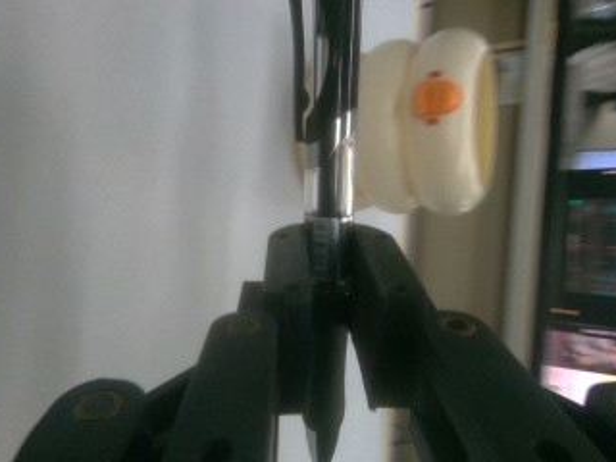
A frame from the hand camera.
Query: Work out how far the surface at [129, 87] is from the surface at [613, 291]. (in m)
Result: Straight line: 1.89 m.
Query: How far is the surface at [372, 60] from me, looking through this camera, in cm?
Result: It's about 23 cm away.
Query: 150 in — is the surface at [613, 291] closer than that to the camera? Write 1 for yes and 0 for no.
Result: 1
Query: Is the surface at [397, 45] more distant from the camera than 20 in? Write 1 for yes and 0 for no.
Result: 0
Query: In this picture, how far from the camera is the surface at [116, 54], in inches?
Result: Approximately 6 in.
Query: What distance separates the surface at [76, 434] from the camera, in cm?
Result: It's 5 cm away.
